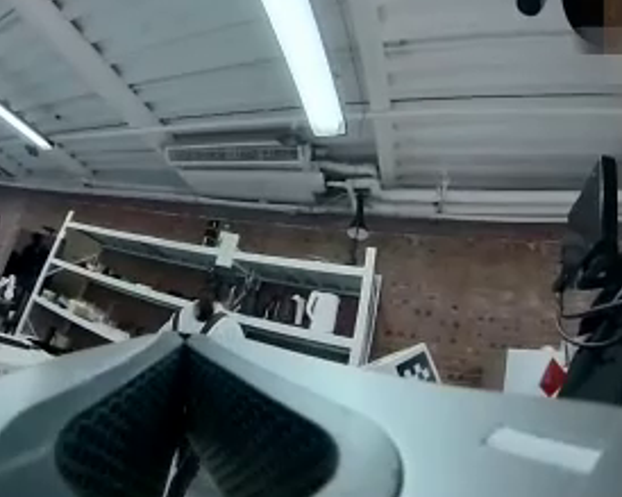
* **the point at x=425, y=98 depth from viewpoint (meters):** 2.2
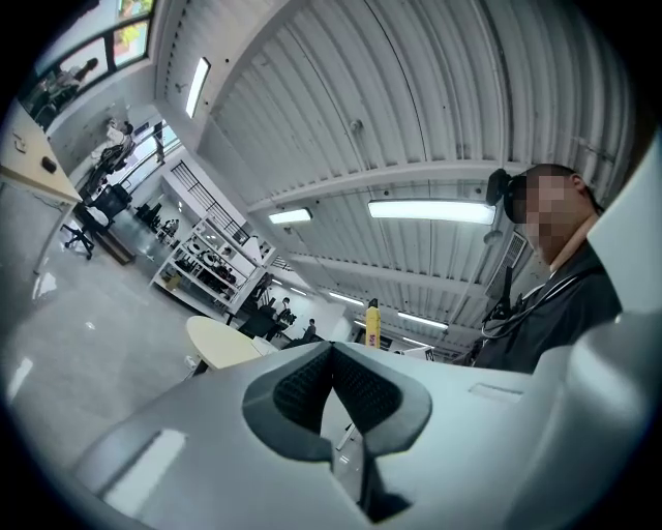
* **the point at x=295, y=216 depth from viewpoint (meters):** 2.5
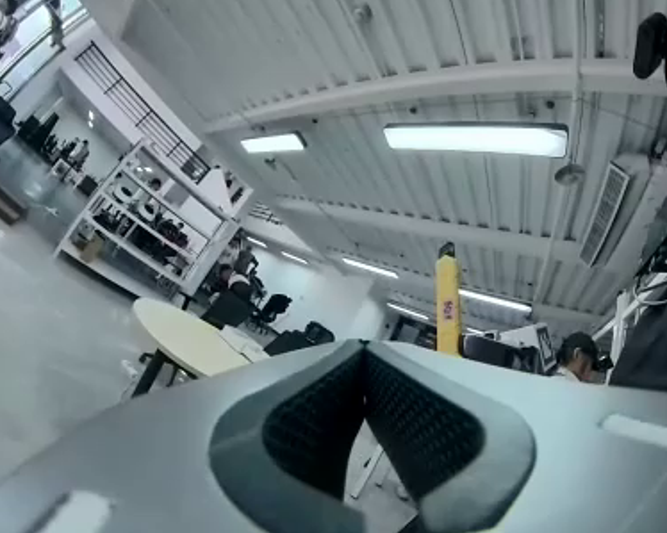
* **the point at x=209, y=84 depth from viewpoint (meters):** 2.9
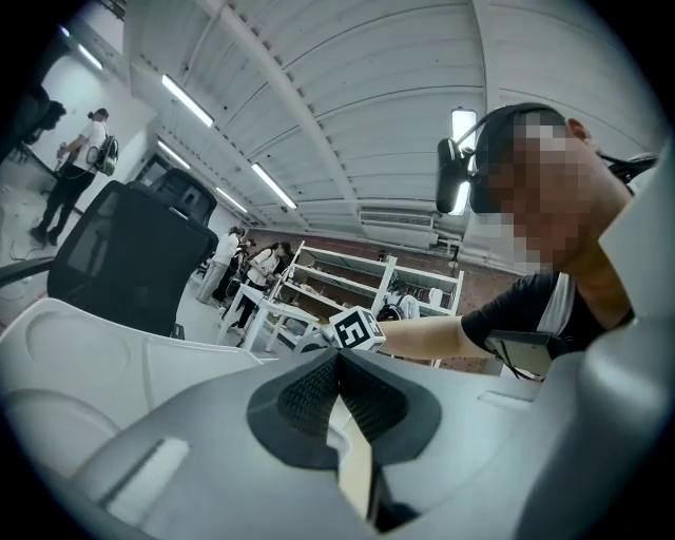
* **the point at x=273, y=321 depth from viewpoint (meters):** 3.1
